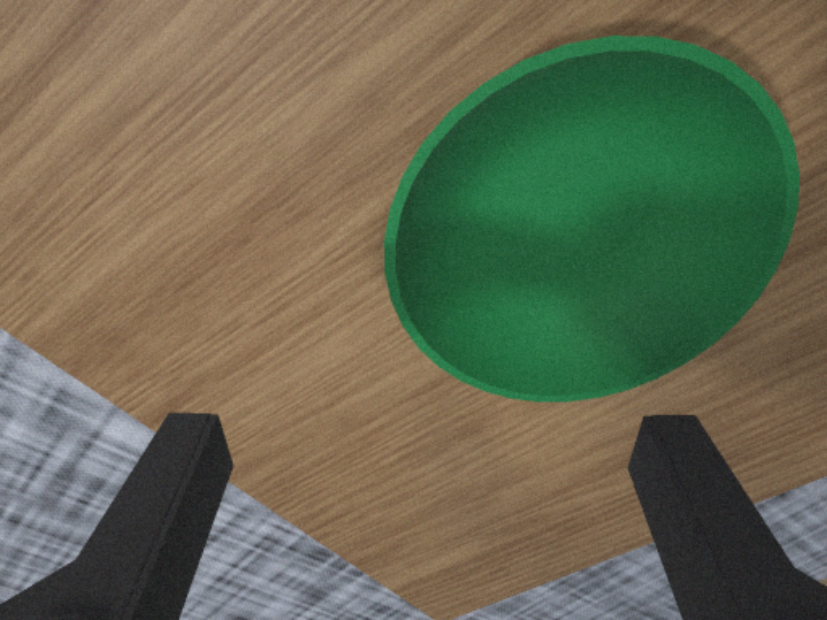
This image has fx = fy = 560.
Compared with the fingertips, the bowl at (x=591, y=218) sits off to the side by 5.0cm to the right.
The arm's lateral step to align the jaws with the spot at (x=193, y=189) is 7.0cm to the left.
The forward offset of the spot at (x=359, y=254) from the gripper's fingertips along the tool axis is 9.8cm.
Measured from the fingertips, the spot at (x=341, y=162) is 10.1cm away.
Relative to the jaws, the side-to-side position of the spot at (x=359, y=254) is 2.2cm to the left.
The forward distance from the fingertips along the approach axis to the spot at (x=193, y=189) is 9.5cm.
